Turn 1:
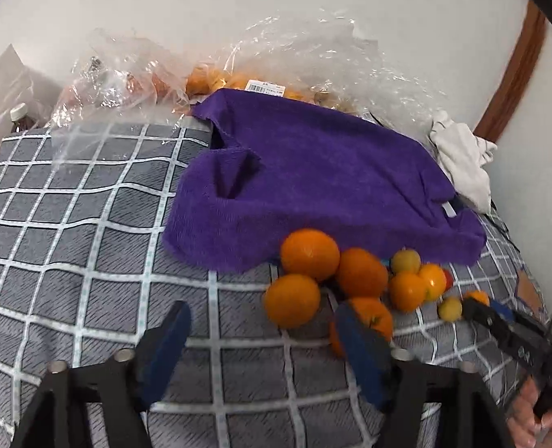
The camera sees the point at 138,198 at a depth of 0.174 meters.
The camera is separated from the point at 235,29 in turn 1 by 0.321 meters.
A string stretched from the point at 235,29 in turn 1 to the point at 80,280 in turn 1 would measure 0.420 meters.
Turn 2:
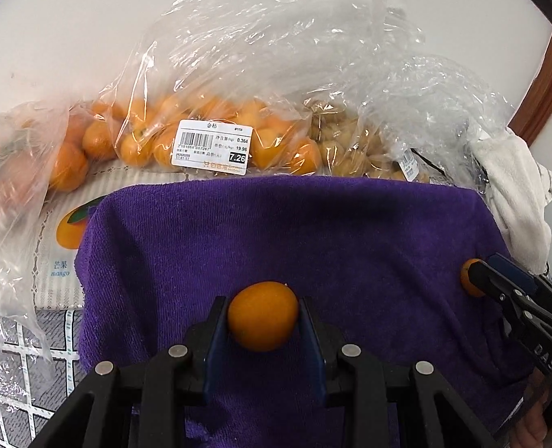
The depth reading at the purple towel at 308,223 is 0.159 meters.
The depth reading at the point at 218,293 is 0.132 meters.
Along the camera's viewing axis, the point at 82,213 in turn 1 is 0.151 meters out.
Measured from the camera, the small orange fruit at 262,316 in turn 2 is 0.103 meters away.
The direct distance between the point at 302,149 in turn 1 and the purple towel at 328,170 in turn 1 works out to 0.042 meters.
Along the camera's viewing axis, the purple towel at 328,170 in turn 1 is 0.268 meters out.
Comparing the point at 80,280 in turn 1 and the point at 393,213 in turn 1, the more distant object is the point at 393,213 in turn 1.
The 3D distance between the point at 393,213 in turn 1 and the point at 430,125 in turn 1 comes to 0.342 meters.
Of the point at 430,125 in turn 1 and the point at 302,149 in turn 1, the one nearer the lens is the point at 302,149 in turn 1.
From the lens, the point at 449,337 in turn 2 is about 0.141 meters away.
